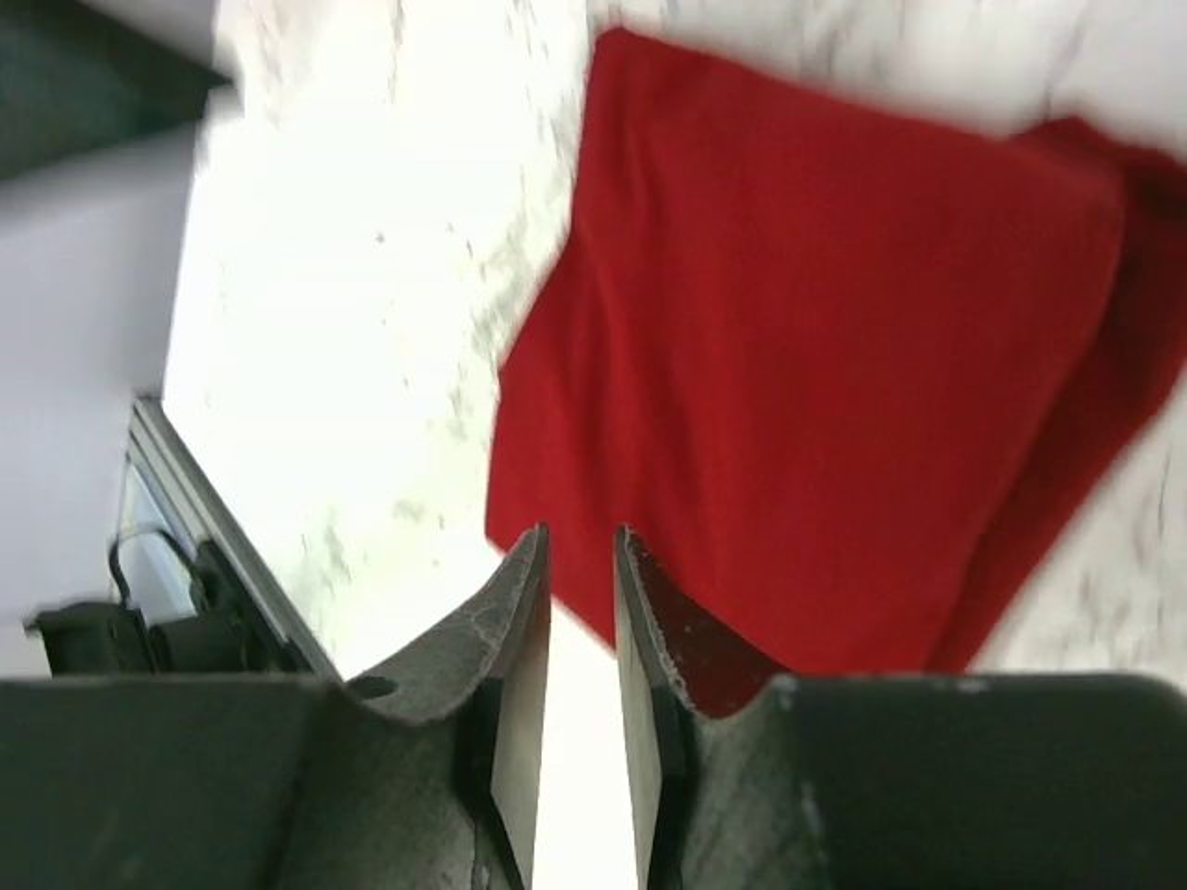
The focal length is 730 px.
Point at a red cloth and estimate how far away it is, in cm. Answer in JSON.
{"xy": [839, 347], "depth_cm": 22.5}
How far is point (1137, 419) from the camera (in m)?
0.187
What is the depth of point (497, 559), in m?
0.373
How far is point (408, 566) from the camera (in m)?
0.429
